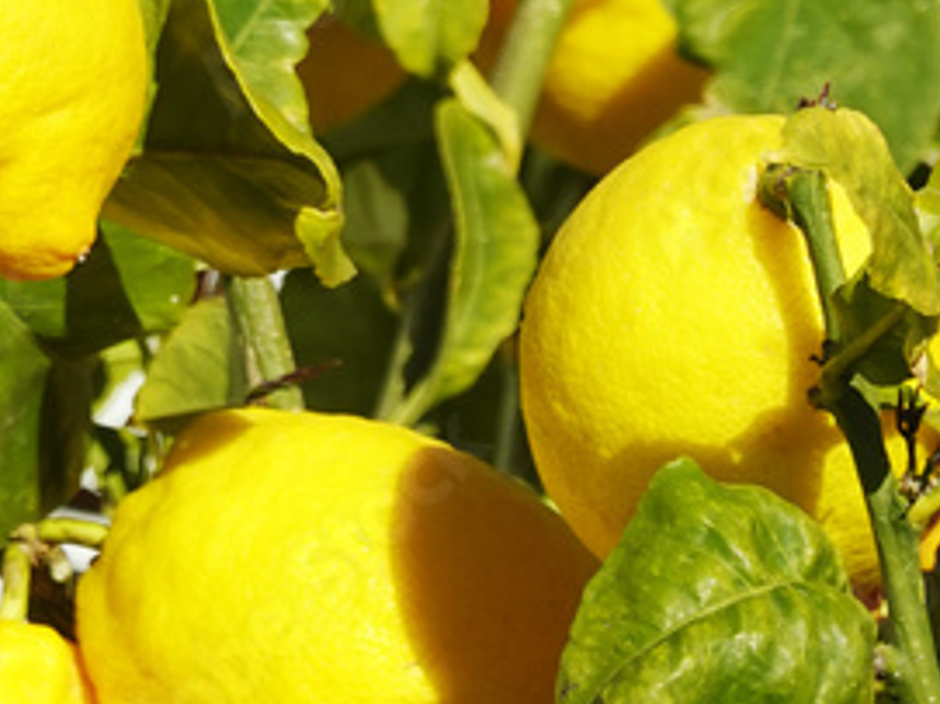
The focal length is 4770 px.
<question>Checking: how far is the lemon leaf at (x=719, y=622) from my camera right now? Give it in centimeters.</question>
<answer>54.9 cm</answer>
